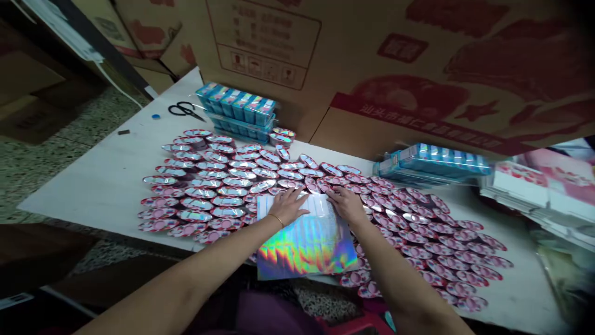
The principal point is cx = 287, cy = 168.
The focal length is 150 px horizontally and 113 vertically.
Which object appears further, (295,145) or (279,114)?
(295,145)

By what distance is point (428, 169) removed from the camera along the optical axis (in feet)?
1.49

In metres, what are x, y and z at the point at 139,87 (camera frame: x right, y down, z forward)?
(-0.575, -0.421, 0.572)

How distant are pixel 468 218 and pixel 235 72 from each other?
1169 mm

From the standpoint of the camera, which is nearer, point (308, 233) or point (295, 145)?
point (308, 233)

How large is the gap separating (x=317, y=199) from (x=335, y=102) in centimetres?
37.6

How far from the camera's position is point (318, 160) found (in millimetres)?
608

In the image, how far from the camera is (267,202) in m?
0.43

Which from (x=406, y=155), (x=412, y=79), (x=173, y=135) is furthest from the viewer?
(x=173, y=135)

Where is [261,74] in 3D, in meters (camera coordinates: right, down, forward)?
(-0.069, -0.333, 0.391)

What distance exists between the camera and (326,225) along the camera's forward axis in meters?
0.42

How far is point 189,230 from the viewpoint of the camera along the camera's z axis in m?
0.38

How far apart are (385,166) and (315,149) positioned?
0.27 meters

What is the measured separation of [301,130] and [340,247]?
0.51 m

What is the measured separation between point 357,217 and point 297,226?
0.16 metres

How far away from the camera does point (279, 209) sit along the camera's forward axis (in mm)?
382

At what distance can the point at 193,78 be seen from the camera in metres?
0.72

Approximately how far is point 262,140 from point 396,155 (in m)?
0.47

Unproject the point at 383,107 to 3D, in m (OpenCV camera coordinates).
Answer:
(0.257, -0.216, 0.393)

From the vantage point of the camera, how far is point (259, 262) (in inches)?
14.25

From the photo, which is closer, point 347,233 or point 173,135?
point 347,233

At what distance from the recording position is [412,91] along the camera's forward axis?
333mm

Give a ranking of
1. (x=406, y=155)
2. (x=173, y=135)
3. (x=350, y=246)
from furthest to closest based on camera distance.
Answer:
(x=173, y=135) → (x=406, y=155) → (x=350, y=246)
